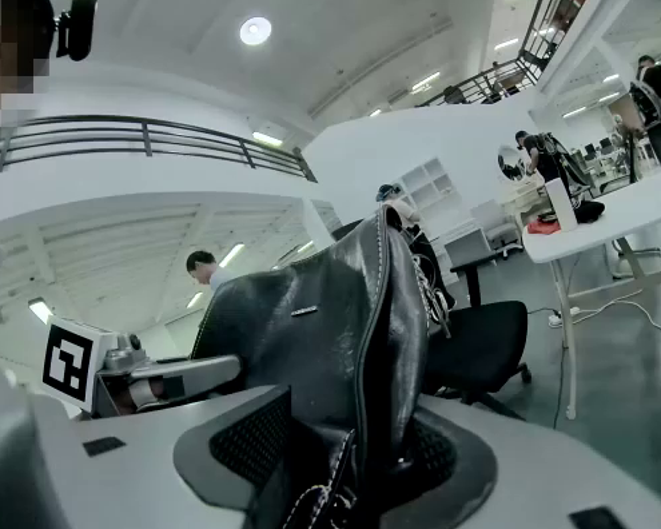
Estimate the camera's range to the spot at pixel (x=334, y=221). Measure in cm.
About 413.1 cm from the camera.
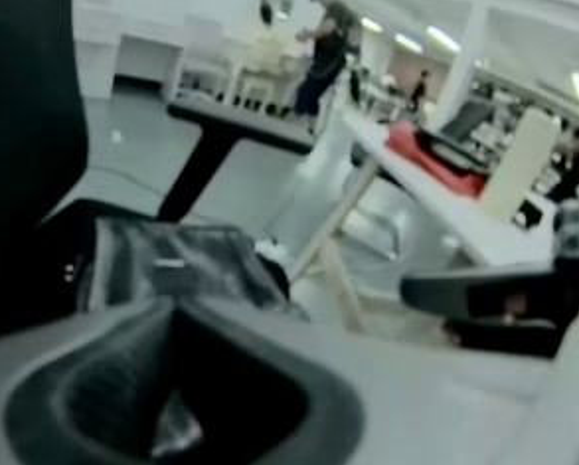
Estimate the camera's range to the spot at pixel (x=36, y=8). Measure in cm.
About 20.9 cm from the camera.
